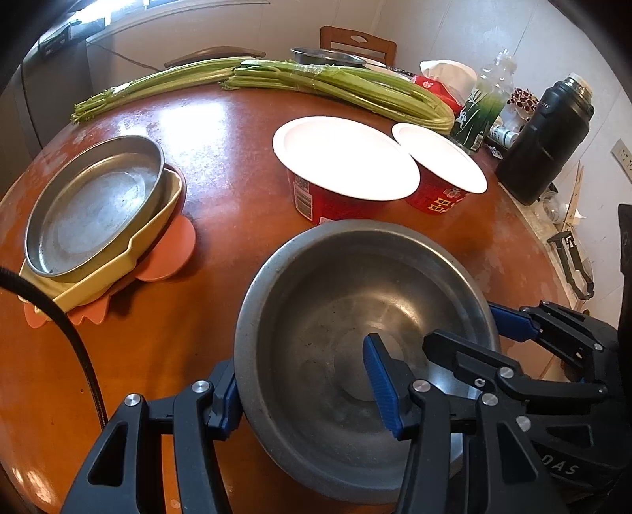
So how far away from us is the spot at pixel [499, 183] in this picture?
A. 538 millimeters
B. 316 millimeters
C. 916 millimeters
B
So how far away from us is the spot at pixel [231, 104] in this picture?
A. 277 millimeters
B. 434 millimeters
A
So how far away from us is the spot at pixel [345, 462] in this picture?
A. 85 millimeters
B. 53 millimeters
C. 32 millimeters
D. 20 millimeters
A
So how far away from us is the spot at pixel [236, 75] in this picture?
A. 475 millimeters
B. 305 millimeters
B
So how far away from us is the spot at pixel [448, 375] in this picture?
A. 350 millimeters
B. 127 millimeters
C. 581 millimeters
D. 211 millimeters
B
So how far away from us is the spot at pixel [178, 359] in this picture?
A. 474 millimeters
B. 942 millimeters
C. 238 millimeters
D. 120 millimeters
D
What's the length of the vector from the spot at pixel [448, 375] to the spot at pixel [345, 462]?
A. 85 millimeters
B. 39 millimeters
A
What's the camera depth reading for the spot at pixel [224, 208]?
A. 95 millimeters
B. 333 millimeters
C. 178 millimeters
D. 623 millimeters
C
